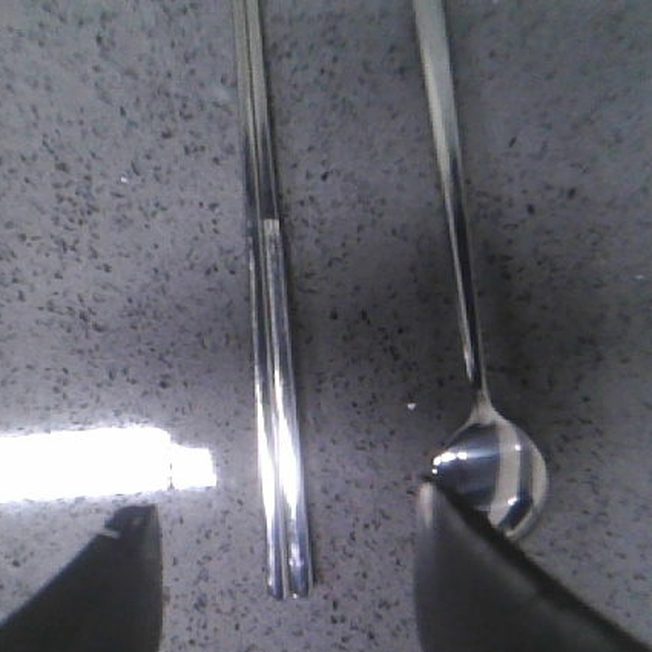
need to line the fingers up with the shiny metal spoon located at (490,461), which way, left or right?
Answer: right
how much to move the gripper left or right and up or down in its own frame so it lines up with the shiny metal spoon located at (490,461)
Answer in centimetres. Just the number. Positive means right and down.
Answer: (6.1, 4.2)
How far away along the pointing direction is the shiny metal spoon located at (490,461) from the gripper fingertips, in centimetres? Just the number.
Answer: 10.8
